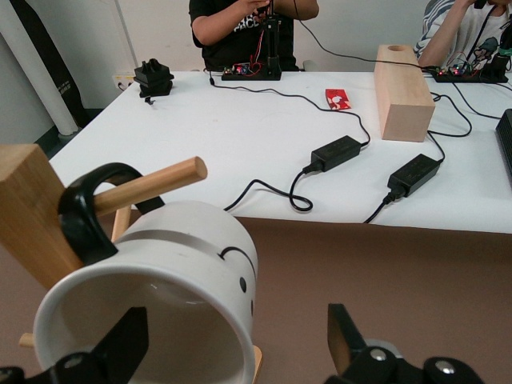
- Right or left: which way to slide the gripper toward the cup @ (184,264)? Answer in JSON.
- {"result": "left"}
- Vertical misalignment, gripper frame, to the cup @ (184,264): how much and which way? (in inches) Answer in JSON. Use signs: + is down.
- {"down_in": -1.4}
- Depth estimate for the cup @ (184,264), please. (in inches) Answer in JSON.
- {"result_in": 5.2}
